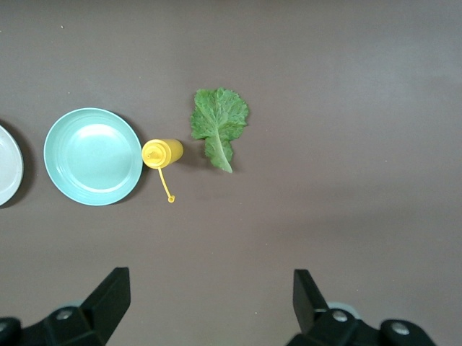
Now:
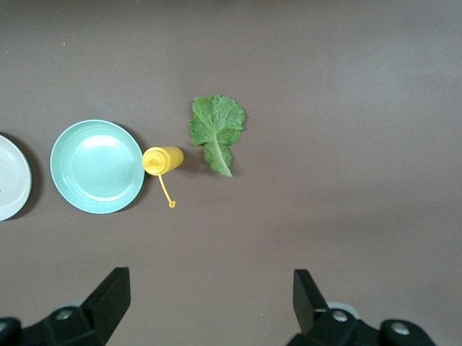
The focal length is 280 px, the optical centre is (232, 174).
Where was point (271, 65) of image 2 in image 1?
[277, 60]
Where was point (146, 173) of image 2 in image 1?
[144, 165]
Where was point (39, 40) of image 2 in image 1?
[35, 20]
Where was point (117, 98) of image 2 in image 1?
[116, 86]
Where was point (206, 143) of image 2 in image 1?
[207, 137]
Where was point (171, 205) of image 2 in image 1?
[170, 200]
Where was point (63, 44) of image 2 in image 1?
[60, 26]
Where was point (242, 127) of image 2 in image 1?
[244, 122]
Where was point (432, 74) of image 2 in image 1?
[438, 77]
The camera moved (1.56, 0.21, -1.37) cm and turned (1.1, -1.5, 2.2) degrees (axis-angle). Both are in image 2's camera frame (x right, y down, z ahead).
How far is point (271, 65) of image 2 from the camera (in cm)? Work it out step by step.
Same point in image 1: (277, 60)
Lens distortion: small
Without the rotation = (277, 60) rotated by (-1.1, 1.5, -2.2) degrees = (280, 64)
Disparity in x = 280 - 271 = 9 px, too small to triangulate
Depth by eye: about 57.7 cm
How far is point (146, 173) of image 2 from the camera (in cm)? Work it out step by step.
Same point in image 1: (144, 165)
Lens distortion: small
Without the rotation = (144, 165) rotated by (-1.1, 1.5, -2.2) degrees = (152, 174)
Disparity in x = 152 - 146 = 6 px, too small to triangulate
Depth by eye: about 60.8 cm
